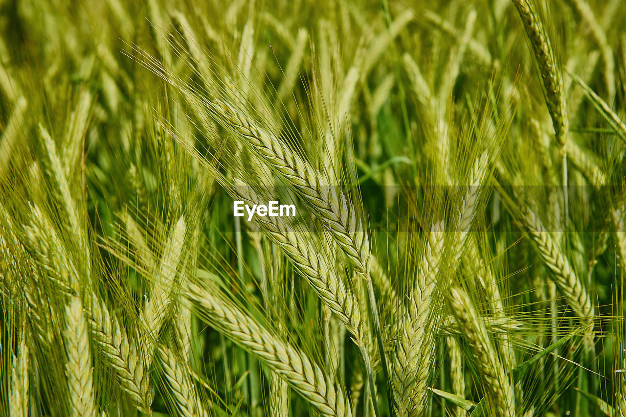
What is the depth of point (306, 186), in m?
0.609
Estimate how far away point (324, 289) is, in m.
0.613
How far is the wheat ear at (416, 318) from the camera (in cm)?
61.3
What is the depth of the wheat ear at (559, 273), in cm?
67.3
